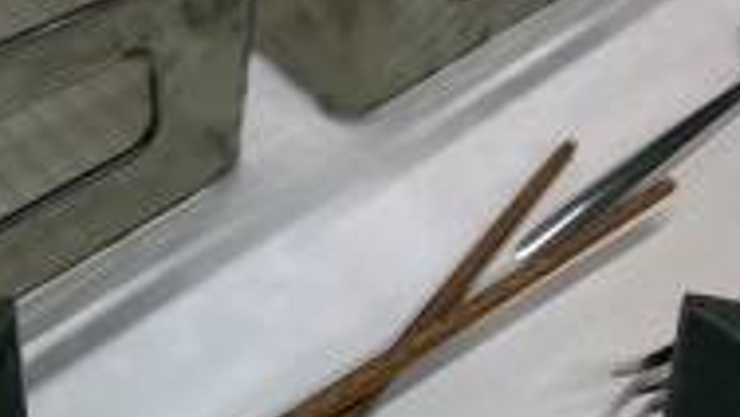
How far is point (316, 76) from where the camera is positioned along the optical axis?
26.4cm

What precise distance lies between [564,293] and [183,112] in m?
0.114

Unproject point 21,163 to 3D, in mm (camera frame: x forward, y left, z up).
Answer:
(234, 99, 13)

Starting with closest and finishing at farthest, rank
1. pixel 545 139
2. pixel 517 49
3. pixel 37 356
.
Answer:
pixel 37 356 → pixel 545 139 → pixel 517 49

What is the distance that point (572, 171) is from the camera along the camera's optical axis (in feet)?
0.893

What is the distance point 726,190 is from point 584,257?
2.34 inches

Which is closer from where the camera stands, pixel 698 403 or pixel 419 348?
pixel 698 403

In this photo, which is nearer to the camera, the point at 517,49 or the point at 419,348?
the point at 419,348

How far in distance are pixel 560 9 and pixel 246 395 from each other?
0.640ft

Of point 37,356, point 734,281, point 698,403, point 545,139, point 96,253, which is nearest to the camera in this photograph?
point 698,403

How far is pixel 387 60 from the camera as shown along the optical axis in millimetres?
257

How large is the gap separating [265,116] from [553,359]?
0.112 meters

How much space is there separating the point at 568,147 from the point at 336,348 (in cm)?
10.5

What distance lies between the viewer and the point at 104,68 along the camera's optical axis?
178 mm

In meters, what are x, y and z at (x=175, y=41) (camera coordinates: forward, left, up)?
(0.190, 0.044, 0.037)

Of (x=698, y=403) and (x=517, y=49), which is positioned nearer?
(x=698, y=403)

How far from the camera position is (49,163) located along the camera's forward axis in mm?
236

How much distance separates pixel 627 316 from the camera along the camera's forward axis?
23.9 centimetres

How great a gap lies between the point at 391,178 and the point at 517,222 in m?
0.038

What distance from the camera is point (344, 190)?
0.824 feet

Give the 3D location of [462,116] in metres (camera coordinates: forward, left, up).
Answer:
(0.280, -0.028, 0.029)

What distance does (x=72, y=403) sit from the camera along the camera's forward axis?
19.3 centimetres

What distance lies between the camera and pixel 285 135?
10.27 inches
